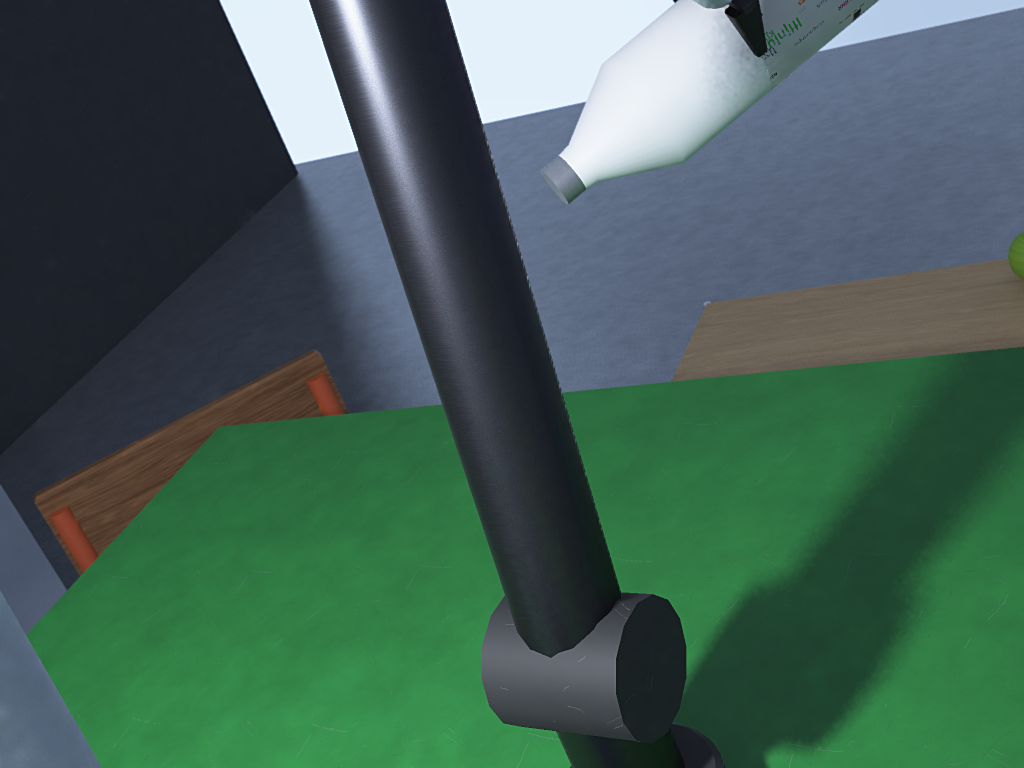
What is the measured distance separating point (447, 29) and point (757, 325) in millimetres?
1393

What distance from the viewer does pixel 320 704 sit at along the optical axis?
105.1 centimetres

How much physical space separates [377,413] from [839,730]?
71.3 centimetres

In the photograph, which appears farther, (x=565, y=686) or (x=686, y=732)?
(x=686, y=732)

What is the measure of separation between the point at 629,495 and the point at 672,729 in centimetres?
32.5

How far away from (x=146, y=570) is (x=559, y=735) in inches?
26.02

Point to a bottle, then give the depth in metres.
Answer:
(687, 86), 0.912 metres

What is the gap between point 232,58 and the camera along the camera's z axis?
18.491 ft

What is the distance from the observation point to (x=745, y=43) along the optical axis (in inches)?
35.95

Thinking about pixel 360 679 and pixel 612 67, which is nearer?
pixel 612 67

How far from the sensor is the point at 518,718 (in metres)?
0.770

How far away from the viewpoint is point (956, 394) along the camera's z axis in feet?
3.632

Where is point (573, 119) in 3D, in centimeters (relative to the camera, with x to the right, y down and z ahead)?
(23.2, -99.8, 525.2)

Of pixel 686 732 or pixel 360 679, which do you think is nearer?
pixel 686 732

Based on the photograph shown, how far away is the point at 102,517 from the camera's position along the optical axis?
185.5 centimetres

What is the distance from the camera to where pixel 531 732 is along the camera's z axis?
0.941 metres

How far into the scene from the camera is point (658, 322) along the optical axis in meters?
3.553

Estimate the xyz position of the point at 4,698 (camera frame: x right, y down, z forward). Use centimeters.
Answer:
(-14.4, 8.9, 39.4)
